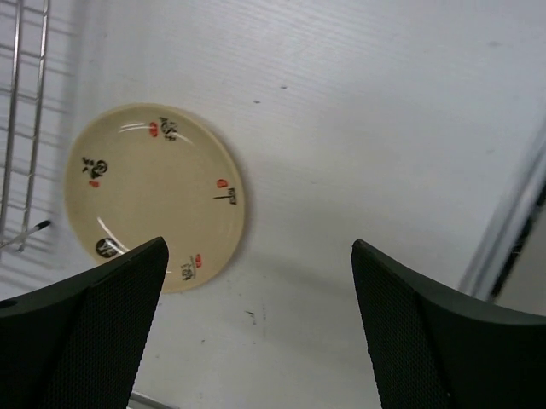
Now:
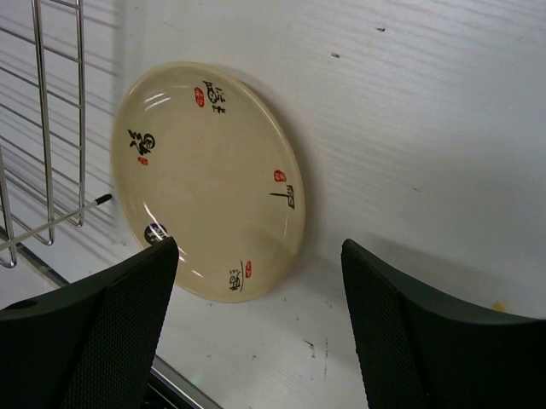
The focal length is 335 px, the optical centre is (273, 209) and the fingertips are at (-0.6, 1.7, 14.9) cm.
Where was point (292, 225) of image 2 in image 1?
[235, 217]
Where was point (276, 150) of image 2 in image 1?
[219, 164]
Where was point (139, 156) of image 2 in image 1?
[90, 180]
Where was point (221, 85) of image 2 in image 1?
[175, 120]
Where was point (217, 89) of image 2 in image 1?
[171, 123]
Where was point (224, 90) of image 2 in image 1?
[177, 123]
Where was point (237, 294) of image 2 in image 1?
[190, 282]
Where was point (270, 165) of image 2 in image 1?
[214, 176]
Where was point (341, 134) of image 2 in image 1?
[264, 152]
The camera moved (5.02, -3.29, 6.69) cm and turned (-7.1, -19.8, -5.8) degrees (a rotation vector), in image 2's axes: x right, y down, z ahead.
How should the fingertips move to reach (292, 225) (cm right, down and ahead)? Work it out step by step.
In image 1: (235, 217)
Lens distortion: small
With the camera's turn undone = (235, 217) rotated by (7.1, 19.8, 5.8) degrees = (354, 177)
Parallax in x = 354 - 292 = 62 px
Pixels from centre = 354 - 273 = 81 px
Depth = (focal length * move right - pixels from centre * move ahead) / parallax = (335 * 5.02 - 81 * 6.69) / 62 = (1681.7 - 541.89) / 62 = 1139.81 / 62 = 18.4 cm
Right of the camera = (x - centre x) * depth / focal length = (292 - 273) * 18.4 / 335 = 1.0 cm
Down from the camera = (y - centre y) * depth / focal length = (225 - 209) * 18.4 / 335 = 0.9 cm
Offset = (right, down, depth) - fingertips = (1.0, 0.9, 18.4) - (-0.6, 1.7, 14.9) = (1.6, -0.8, 3.5) cm
Would closing now pinch that exact spot? no
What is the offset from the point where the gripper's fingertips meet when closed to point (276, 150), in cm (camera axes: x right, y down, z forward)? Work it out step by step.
In image 1: (219, 164)
Lens distortion: small
With the camera's turn undone = (219, 164) rotated by (7.1, 19.8, 5.8) degrees = (343, 121)
Parallax in x = 343 - 276 = 67 px
Pixels from centre = 343 - 273 = 70 px
Depth = (focal length * move right - pixels from centre * move ahead) / parallax = (335 * 5.02 - 70 * 6.69) / 67 = (1681.7 - 468.3) / 67 = 1213.4 / 67 = 18.1 cm
Right of the camera = (x - centre x) * depth / focal length = (276 - 273) * 18.1 / 335 = 0.2 cm
Down from the camera = (y - centre y) * depth / focal length = (150 - 209) * 18.1 / 335 = -3.2 cm
Offset = (right, down, depth) - fingertips = (0.2, -3.2, 18.1) - (-0.6, 1.7, 14.9) = (0.8, -4.9, 3.2) cm
Would closing now pinch that exact spot? no
